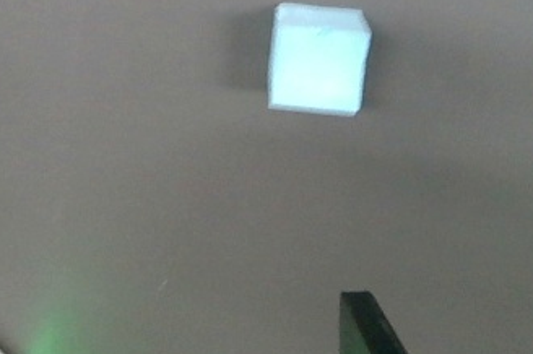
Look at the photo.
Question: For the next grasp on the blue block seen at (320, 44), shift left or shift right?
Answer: right

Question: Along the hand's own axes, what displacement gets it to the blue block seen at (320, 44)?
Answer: 3.5 in to the right, 2.9 in up, 10.0 in forward

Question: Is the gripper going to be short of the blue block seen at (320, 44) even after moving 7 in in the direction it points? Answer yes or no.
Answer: yes

